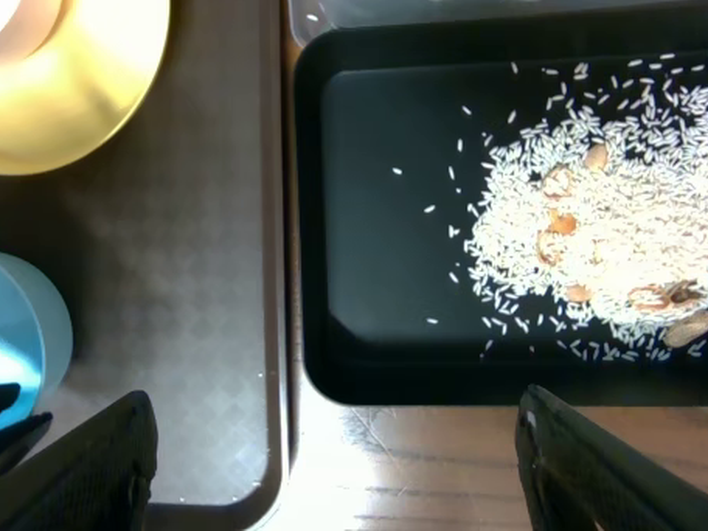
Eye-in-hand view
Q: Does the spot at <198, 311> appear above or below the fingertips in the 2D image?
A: above
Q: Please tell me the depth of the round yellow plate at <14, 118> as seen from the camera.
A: 29.7 cm
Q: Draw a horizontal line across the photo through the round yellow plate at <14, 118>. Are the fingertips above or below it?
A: below
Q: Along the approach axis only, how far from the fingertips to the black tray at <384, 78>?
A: 22.1 cm
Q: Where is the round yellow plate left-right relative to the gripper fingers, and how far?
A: left: 18.7 cm
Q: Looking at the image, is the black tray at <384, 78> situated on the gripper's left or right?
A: right
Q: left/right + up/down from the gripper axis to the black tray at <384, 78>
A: right: 3.1 cm, up: 4.1 cm
